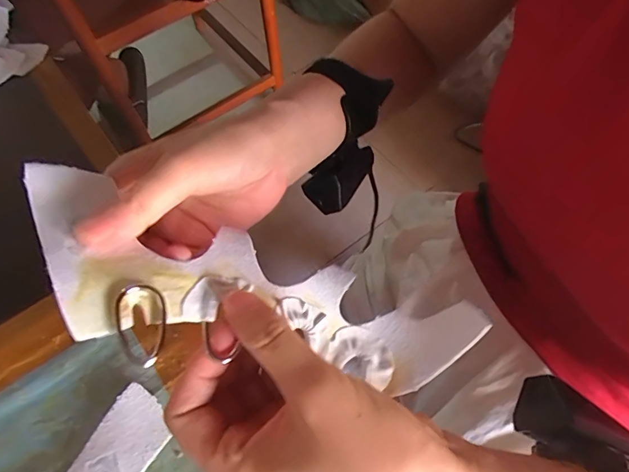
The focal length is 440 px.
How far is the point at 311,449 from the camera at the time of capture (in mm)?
159

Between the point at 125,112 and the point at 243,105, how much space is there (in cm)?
31.5

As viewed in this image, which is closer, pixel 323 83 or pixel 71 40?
pixel 323 83

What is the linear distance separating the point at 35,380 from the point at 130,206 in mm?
150

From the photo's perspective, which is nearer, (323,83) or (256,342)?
(256,342)

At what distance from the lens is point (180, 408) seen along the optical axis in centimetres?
17.9

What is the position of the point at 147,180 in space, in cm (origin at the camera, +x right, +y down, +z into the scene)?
(-7.8, -2.6, 20.4)

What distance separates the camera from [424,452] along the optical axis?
0.157 meters

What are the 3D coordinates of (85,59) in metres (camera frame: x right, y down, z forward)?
(-0.478, -0.369, 0.905)

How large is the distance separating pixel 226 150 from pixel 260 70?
62.98 inches

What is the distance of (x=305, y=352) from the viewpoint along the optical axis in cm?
17.2

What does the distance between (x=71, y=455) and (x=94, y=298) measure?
0.429 ft

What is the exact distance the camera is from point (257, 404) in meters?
0.206

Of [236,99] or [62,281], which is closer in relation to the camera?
[62,281]

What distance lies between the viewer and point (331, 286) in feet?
0.723

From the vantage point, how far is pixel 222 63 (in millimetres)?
1566

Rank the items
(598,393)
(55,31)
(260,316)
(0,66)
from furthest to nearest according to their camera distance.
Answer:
1. (55,31)
2. (0,66)
3. (598,393)
4. (260,316)

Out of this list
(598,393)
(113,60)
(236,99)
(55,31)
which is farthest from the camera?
(236,99)

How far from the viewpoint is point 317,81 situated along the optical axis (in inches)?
11.41

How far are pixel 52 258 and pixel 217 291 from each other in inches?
2.68

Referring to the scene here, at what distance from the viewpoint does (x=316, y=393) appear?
0.162 meters

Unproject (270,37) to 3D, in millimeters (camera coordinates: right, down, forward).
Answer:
(-116, -525, 1151)

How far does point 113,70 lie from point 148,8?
6.47 inches
